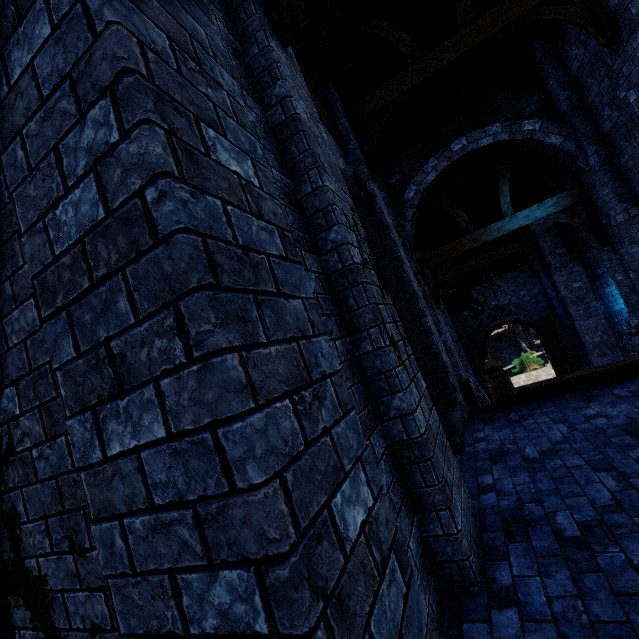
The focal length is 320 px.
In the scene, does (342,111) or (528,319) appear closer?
(342,111)

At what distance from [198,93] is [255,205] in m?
0.50

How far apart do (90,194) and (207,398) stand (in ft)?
2.67

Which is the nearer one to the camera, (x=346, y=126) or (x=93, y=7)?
(x=93, y=7)

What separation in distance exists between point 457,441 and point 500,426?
186 centimetres

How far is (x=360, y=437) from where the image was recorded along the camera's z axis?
57.7 inches

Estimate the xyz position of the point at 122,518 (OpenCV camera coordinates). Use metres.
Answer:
(-0.65, 0.65, 1.05)

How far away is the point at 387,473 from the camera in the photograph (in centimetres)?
235

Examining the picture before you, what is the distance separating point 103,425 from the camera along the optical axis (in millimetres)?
1080

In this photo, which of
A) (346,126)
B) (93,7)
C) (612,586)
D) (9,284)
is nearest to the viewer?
(93,7)

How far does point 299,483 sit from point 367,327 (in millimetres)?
1803

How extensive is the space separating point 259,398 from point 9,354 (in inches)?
74.1

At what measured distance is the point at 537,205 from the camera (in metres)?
8.70

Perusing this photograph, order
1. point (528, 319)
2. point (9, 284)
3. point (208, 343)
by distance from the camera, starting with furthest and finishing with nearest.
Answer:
point (528, 319) → point (9, 284) → point (208, 343)

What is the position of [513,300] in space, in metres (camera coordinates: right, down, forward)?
(9.89, -0.98, 16.35)

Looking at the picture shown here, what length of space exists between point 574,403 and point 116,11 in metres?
6.62

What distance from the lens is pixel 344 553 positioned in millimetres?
1030

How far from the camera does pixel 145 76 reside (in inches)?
41.1

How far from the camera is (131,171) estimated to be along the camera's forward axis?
996 millimetres

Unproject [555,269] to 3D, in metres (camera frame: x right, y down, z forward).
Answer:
(9.51, -2.02, 12.91)

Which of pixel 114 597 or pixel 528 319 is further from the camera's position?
pixel 528 319

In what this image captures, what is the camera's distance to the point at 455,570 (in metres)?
2.42

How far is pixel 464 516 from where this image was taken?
269 centimetres
